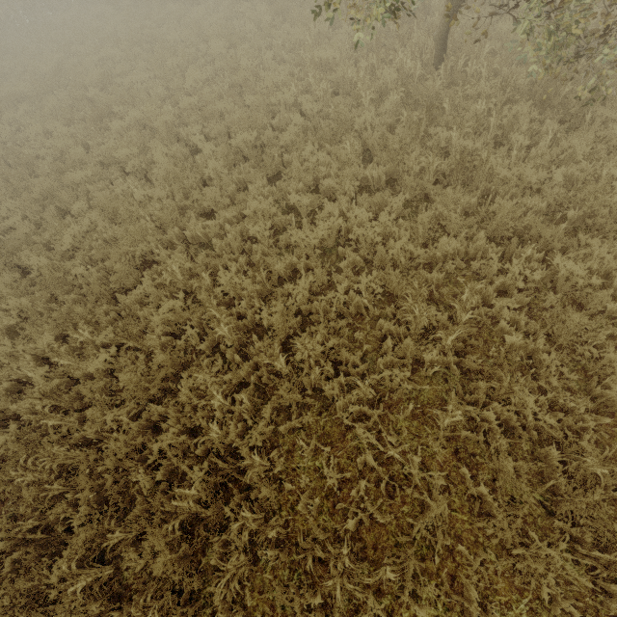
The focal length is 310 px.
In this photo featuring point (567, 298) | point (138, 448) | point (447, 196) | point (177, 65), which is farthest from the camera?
point (177, 65)

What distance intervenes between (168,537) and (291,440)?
180cm

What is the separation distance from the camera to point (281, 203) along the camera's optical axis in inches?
262

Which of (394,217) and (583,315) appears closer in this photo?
(583,315)

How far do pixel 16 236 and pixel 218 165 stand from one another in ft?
16.5

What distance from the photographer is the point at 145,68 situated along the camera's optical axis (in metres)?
10.9

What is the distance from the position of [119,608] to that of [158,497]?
1235 millimetres

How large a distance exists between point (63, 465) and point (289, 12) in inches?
555

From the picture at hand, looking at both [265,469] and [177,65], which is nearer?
[265,469]

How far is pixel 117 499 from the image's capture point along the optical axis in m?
4.35

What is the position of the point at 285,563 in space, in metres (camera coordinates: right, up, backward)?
(-0.27, -2.98, -3.61)

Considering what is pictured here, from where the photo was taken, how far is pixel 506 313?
4.20 meters

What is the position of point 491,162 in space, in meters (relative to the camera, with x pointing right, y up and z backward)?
(2.98, 2.39, -5.04)

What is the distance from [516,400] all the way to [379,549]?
2.26 metres

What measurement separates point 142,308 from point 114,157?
5.56 meters

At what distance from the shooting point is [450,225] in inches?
205

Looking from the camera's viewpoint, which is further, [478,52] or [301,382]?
[478,52]

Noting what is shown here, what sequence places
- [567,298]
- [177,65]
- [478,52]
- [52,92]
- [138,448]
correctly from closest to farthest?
[567,298] < [138,448] < [478,52] < [177,65] < [52,92]

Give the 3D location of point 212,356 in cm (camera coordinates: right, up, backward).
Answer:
(-162, -80, -520)

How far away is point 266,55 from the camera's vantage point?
9.52 metres

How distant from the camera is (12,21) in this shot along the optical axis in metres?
19.5

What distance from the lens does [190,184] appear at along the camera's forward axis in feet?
24.0

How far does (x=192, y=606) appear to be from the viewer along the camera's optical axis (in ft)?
11.4
